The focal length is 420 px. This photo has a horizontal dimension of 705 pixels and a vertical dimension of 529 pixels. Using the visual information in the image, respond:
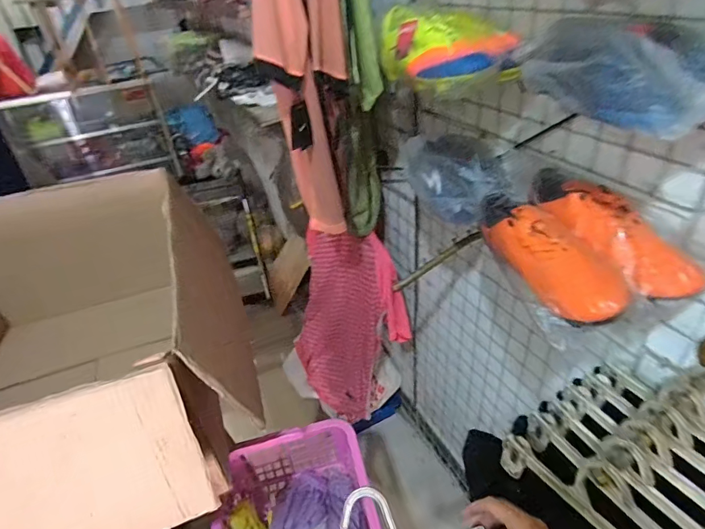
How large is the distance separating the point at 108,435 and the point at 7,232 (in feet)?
2.01

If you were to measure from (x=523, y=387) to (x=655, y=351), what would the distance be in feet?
1.16

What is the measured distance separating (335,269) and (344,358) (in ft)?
1.02

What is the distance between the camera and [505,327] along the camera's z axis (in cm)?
93.6

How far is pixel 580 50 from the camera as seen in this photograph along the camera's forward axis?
1.424 ft

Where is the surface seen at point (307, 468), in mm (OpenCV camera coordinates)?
(-107, 490, 1019)

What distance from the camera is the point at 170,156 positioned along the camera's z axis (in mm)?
2608

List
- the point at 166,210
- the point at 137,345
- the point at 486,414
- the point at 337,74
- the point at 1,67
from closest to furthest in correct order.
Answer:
the point at 337,74 < the point at 166,210 < the point at 137,345 < the point at 486,414 < the point at 1,67

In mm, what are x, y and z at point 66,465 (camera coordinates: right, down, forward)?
(-356, 250, 528)

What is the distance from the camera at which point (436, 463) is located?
155.7cm

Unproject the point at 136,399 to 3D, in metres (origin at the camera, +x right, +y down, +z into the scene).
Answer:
(-0.264, 0.165, 0.520)

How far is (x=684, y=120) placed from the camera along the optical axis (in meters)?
0.38

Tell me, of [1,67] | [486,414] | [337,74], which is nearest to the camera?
[337,74]

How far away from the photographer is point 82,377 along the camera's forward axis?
902 millimetres

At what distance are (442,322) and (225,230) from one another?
1833 mm

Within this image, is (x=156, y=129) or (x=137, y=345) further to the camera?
(x=156, y=129)

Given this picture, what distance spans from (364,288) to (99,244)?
681 millimetres

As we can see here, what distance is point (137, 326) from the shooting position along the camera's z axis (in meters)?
0.97

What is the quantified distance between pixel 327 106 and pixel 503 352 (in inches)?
26.26

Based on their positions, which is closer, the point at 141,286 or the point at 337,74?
the point at 337,74

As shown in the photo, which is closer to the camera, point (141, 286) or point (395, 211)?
point (141, 286)

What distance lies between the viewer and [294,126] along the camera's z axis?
32.26 inches

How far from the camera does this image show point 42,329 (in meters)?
0.90
